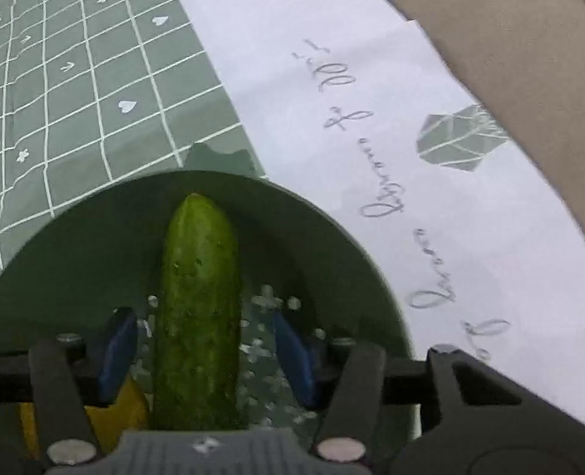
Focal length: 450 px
**Question:** I'd like the distance from the camera to the cucumber located at [200, 319].
A: 11.4 in
B: 4.8 in
C: 3.1 in
D: 7.4 in
**Answer:** D

**Question:** What's the distance between the cucumber located at [200, 319] and the spot at pixel [392, 41]?
A: 2.1 in
B: 9.6 in
C: 4.5 in
**Answer:** B

**Question:** What's the z-distance of the spot at pixel [264, 17] from the camera?
A: 13.7 in
B: 22.0 in
C: 8.5 in
**Answer:** A

**Question:** Tell me how far into the scene the spot at pixel [537, 1] sits, measured from the camera.
A: 57.6 in
B: 12.1 in
C: 5.5 in
D: 26.4 in
**Answer:** B

**Question:** Depth reading at the spot at pixel [179, 56]?
A: 13.5 in
B: 22.4 in
**Answer:** A

**Question:** Would you say the spot at pixel [407, 280] lies more than 4.2 in from where the camera is?
A: No
B: Yes
**Answer:** B

**Question:** Camera-wise, the spot at pixel [84, 32] or the spot at pixel [423, 215], which is closer?
A: the spot at pixel [423, 215]
B: the spot at pixel [84, 32]
**Answer:** A

